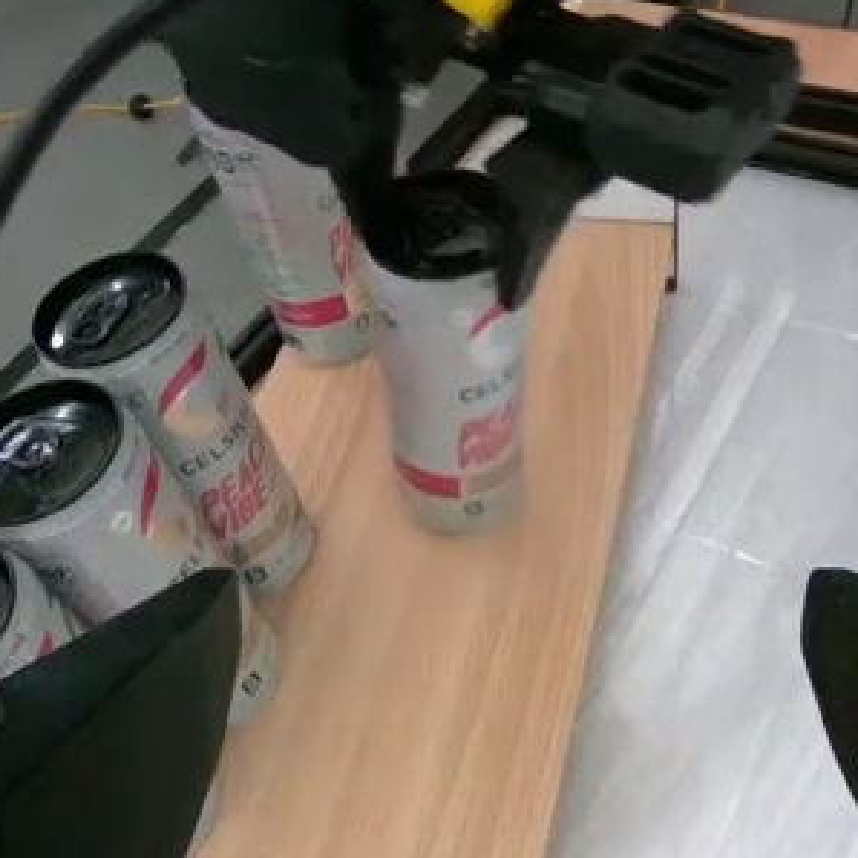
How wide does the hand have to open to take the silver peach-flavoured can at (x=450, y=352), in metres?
0.051
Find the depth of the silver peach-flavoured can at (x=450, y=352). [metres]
0.320
